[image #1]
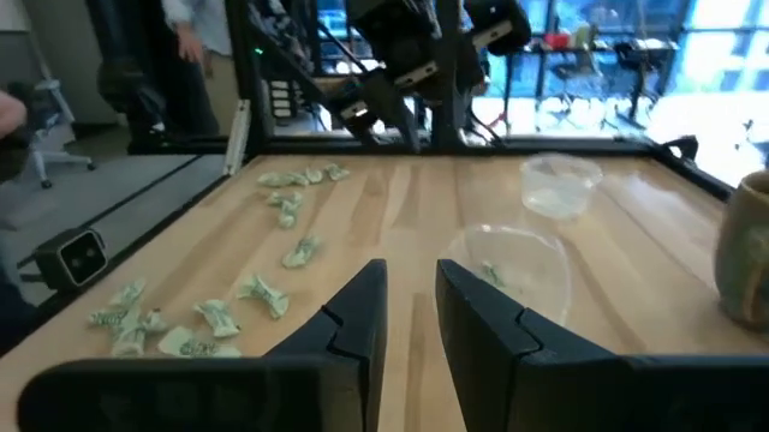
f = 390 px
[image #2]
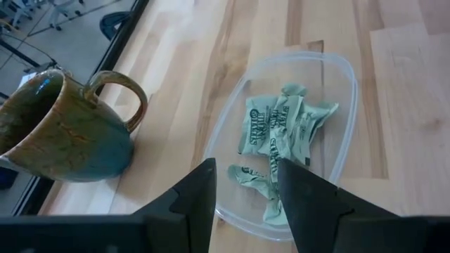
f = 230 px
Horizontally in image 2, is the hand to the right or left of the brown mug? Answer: right
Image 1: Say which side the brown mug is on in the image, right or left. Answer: right
